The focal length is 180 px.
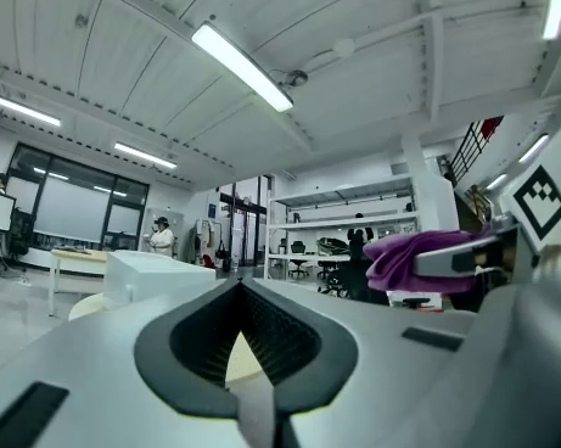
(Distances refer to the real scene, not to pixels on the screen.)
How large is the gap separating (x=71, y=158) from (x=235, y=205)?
470.7 centimetres

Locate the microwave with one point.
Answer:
[152,273]

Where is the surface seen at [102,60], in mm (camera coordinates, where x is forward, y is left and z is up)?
(896, 1874, 1764)

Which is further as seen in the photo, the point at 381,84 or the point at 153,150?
the point at 153,150

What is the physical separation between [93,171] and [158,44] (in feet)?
12.665

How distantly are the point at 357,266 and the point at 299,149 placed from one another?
7.762ft

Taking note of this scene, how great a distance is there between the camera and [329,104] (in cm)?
212.4

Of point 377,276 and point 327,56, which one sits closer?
point 377,276

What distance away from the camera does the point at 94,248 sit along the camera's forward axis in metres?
2.997

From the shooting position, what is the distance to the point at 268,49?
1294mm

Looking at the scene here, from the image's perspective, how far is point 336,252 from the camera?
253.3cm

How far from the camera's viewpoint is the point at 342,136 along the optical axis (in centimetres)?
282.4

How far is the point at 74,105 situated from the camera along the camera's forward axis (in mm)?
1196

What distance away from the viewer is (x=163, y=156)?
329.0cm

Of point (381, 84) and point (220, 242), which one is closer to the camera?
point (381, 84)

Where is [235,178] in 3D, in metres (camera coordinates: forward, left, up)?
(4.198, 1.060, 1.088)

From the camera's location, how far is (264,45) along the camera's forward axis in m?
1.250

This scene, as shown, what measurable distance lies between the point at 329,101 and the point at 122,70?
261.8cm
